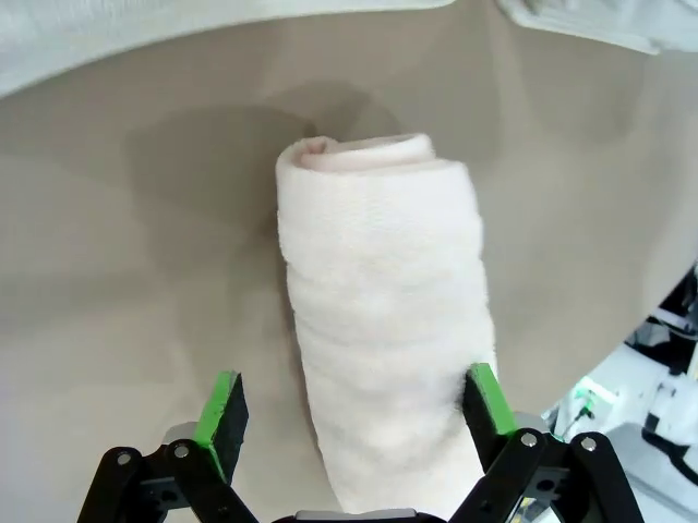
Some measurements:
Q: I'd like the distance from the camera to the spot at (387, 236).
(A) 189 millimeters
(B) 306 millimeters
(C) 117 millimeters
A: (C)
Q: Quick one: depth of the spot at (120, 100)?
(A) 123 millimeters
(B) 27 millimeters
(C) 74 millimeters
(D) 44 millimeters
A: (A)
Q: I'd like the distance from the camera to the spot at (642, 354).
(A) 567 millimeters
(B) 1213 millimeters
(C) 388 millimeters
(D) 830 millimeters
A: (A)
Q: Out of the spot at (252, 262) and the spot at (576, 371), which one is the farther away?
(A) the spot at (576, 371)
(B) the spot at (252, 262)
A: (A)
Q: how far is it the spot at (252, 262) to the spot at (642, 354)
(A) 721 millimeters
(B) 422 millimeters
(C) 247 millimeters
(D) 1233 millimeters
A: (A)
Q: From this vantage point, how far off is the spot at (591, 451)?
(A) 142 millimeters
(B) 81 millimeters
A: (B)
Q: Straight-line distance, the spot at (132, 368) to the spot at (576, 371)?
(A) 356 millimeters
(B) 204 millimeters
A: (A)
